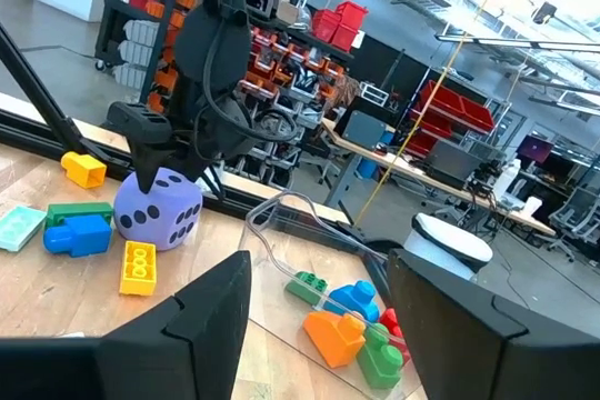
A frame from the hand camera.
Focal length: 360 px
Which side of centre, right or left, is the only one the purple die seen at (157, 215) is present in?

left

Suppose the purple die seen at (157, 215) stays put and the green brick seen at (63, 210) is blown away from it. Would the green brick seen at (63, 210) drift to the right in the photo?

no

From the camera's point of view, which way should the gripper move to reach the green brick seen at (63, 210), right or left?

left

